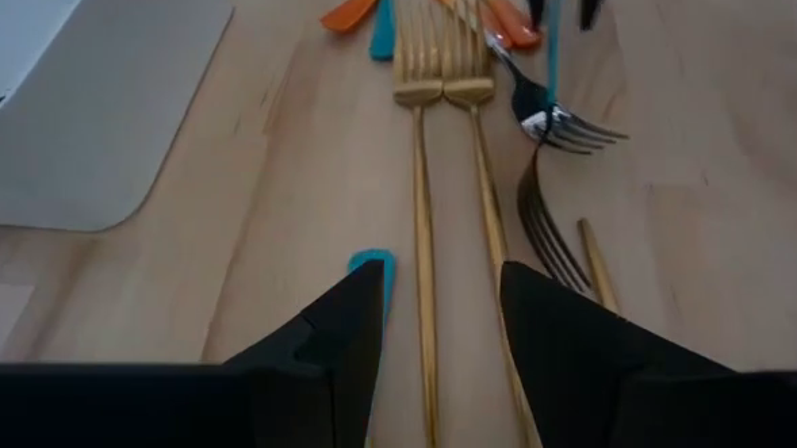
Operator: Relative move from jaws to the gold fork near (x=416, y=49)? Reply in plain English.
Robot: Go 7 millimeters to the left, 55 millimeters up and 171 millimeters forward.
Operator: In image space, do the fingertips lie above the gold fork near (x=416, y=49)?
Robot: No.
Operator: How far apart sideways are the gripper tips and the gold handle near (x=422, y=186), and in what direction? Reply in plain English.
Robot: Approximately 4 millimeters to the left.
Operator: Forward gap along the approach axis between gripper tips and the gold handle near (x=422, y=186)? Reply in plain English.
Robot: That'd be 102 millimeters.
